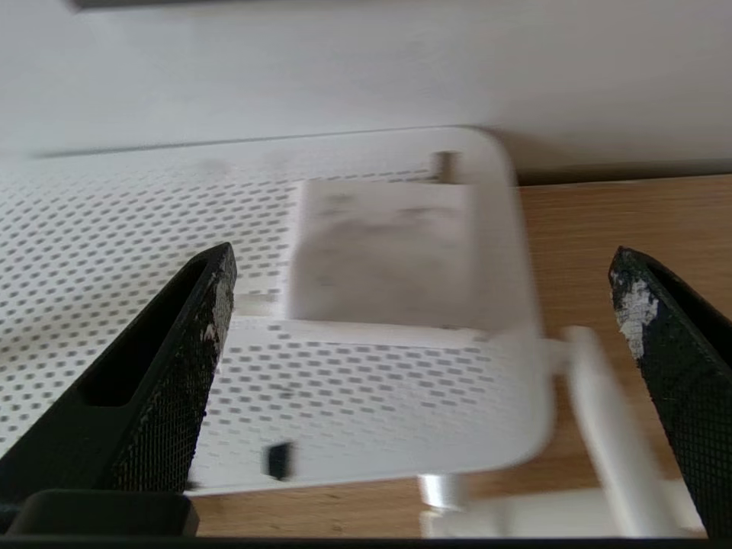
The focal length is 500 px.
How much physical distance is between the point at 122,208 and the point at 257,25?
0.095 metres

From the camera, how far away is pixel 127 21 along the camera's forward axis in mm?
186

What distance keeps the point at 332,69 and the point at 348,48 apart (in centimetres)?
1.3

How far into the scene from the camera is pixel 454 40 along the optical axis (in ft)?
0.706

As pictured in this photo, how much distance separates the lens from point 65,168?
22.2cm

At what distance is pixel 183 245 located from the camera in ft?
0.677

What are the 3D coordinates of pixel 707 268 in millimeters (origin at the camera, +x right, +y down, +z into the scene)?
(171, -3, 238)

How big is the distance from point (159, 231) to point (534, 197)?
183 millimetres

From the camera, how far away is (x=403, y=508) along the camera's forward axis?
200mm

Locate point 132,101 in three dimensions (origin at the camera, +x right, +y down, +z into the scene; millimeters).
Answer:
(-102, -76, 219)

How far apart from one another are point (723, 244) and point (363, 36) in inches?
8.10

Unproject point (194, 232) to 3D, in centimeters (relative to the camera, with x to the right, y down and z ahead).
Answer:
(-7.2, -1.8, 20.9)

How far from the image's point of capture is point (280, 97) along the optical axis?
23.2 centimetres

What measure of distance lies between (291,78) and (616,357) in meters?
0.196

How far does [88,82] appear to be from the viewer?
0.208 m

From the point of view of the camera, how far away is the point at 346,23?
0.202 m

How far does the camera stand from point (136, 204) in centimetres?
21.4

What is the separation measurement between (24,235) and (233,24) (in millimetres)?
125
